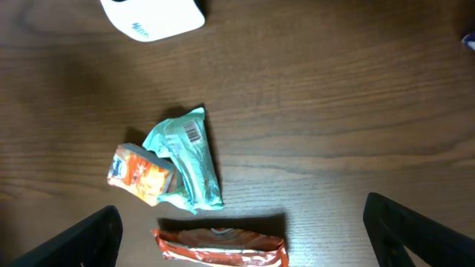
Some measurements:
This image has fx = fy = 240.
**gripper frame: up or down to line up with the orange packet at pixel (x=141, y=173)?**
down

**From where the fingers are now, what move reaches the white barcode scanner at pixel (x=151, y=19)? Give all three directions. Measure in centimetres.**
8.8 centimetres left, 7.5 centimetres up, 19.8 centimetres forward

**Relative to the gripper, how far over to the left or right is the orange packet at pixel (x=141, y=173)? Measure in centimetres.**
11.2 centimetres left

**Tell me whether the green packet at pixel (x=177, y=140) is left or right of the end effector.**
left

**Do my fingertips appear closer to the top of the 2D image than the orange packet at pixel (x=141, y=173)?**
no

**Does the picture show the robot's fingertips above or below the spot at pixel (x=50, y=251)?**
above

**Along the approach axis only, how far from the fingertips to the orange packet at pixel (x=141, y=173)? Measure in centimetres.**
around 16.5 centimetres

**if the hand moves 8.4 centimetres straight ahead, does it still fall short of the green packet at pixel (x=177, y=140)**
yes

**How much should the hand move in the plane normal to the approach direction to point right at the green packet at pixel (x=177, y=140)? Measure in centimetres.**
6.4 centimetres left, 4.5 centimetres down

